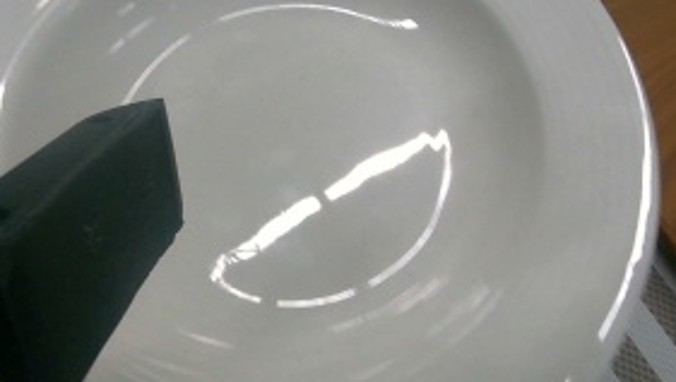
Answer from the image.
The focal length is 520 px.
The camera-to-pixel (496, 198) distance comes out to 16 cm.
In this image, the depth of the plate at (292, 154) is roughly 17 cm.
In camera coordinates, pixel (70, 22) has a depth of 17 cm.
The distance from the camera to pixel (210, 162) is 17 cm.
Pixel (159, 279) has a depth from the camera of 16 cm.
